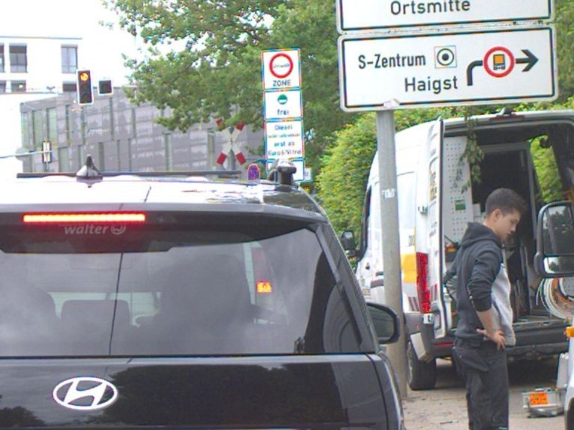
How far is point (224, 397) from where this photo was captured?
6634mm

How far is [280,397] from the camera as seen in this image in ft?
21.9

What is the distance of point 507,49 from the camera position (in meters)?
24.1

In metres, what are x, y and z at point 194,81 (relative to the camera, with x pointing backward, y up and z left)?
(-65.68, 3.34, 2.33)

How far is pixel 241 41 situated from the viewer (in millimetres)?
63618

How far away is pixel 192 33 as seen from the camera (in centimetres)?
6378

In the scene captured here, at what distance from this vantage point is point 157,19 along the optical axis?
210 ft

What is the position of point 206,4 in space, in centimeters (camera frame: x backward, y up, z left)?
(-6409, 517, 197)

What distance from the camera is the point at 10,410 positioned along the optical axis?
664cm

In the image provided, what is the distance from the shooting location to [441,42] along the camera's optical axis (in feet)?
79.2

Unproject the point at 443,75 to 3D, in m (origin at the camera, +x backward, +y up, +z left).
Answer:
(-24.14, 1.28, -1.45)

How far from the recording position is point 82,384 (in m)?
6.73

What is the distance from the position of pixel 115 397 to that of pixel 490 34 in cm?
1778
